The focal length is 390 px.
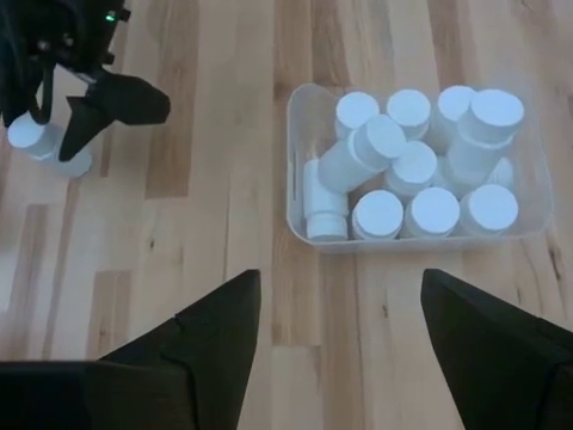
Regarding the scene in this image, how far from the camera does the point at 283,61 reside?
43.1 centimetres

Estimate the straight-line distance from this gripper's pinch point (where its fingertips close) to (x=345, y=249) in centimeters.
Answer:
23.1

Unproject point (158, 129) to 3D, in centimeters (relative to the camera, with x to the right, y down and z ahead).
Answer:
(-13.8, -9.2, 42.7)

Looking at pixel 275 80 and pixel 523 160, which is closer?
pixel 523 160

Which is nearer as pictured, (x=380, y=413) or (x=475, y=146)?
(x=475, y=146)

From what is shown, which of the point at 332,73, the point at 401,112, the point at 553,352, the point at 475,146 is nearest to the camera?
the point at 553,352

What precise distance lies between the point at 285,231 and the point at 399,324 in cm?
13.4

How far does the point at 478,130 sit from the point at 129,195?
13.07 inches

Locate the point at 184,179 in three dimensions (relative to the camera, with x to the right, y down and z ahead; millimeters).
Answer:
(-105, -36, 406)

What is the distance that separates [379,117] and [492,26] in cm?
23.9

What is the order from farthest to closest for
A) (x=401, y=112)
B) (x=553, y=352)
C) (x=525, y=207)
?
(x=525, y=207)
(x=401, y=112)
(x=553, y=352)

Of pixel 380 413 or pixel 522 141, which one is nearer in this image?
pixel 380 413

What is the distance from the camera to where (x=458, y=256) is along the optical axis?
0.35 metres

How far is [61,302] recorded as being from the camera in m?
0.39

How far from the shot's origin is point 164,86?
0.44 m

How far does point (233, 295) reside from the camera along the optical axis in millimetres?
86

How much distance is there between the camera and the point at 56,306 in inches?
15.20

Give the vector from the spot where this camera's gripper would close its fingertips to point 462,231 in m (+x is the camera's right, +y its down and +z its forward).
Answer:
(0.122, -0.007, 0.189)

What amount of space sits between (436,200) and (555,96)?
210mm

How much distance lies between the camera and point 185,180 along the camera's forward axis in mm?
405

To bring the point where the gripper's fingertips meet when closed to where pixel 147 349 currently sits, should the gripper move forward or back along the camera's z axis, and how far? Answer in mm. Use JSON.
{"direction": "back", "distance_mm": 45}

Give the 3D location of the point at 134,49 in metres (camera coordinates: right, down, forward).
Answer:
(-0.178, -0.194, 0.463)

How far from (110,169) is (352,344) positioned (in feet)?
1.00

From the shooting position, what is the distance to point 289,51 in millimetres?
433

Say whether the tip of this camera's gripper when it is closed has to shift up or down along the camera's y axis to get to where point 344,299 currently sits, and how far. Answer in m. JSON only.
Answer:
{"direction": "down", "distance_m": 0.057}

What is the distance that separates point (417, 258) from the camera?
0.35 meters
